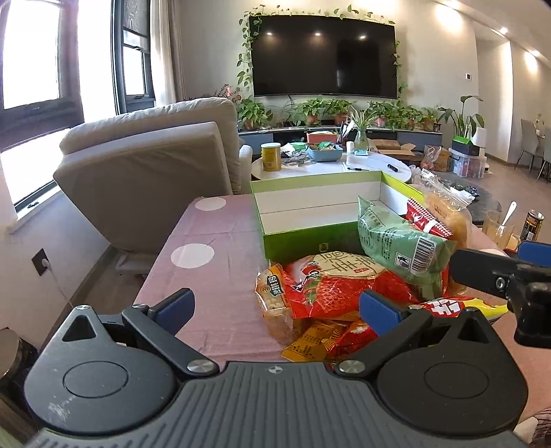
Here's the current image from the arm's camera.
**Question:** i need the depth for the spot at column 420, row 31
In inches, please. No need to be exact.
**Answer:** 79

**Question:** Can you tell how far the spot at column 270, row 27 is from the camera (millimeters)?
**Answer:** 2007

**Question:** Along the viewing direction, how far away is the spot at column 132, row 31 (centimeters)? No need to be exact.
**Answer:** 143

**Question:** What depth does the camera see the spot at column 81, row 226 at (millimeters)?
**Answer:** 1032

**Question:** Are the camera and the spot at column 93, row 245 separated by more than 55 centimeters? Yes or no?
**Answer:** yes

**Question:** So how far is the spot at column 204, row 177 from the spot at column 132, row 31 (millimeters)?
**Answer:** 2008

